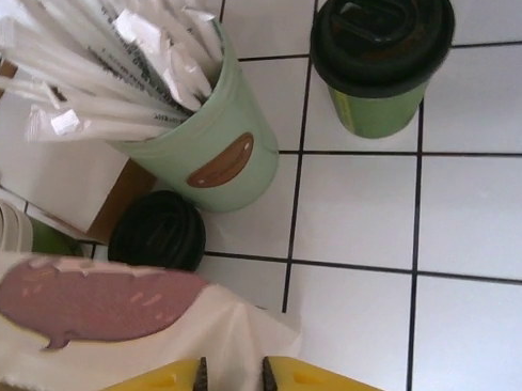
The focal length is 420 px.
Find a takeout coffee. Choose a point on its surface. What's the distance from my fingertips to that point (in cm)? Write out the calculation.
Where the fingertips would meet: pixel (234, 380), depth ~ 9.3 cm
Takeout coffee: pixel (380, 50), depth ~ 25.6 cm
Ahead = object depth - fingertip depth = 25.6 - 9.3 = 16.3 cm
Right of the fingertips ~ 9.3 cm
Down from the fingertips ~ -14.1 cm
Straight-line distance = sqrt(ahead**2 + right**2 + down**2) = sqrt(16.3**2 + 9.3**2 + (-14.1)**2) = 23.5 cm
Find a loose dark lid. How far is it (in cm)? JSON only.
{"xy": [156, 232], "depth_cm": 38.7}
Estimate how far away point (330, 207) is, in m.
0.36
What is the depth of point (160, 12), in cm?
18.6
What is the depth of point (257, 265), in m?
0.37
